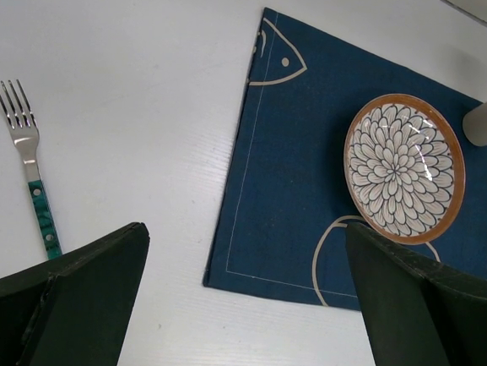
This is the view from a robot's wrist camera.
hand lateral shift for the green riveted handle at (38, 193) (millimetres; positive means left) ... 211
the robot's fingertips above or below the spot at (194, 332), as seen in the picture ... above
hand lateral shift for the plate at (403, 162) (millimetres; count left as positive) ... -217
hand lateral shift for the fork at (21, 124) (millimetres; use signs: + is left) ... 232
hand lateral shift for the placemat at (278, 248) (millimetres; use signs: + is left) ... -30
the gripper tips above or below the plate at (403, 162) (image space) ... below
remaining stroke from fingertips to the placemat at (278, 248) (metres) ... 0.122
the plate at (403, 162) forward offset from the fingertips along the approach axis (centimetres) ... 25.2
